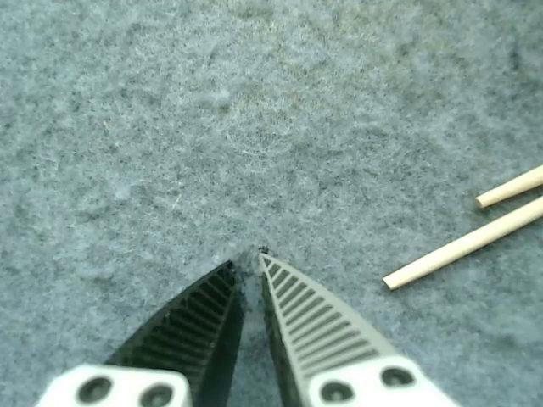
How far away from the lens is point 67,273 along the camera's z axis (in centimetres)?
13.8

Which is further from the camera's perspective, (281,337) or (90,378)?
(281,337)

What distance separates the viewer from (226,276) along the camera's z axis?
0.12 meters

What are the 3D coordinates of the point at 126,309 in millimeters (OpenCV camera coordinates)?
(-51, 38, 136)

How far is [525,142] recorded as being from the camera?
0.13 m

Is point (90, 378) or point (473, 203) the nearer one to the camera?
point (90, 378)

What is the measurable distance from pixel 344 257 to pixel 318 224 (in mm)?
14

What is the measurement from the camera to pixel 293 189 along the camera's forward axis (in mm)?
134

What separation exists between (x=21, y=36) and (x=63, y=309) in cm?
10.4

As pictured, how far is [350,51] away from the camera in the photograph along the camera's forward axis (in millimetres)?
136

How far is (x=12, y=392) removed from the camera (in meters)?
0.14

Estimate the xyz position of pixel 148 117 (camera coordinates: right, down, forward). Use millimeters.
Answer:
(-45, -31, 140)

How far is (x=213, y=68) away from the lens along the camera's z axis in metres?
0.14

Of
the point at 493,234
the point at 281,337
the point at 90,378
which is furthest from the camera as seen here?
the point at 493,234

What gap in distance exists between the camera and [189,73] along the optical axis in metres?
0.14

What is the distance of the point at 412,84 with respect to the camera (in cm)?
13.4

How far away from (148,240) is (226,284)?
0.127 ft

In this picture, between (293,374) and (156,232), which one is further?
(156,232)

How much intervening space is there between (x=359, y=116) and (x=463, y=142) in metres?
0.04

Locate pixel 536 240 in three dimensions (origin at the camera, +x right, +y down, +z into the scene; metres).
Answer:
(0.088, 0.012, 0.127)

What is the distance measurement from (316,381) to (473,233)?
83 mm

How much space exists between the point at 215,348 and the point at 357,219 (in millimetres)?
66

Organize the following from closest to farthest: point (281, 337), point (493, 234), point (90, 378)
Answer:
point (90, 378) → point (281, 337) → point (493, 234)
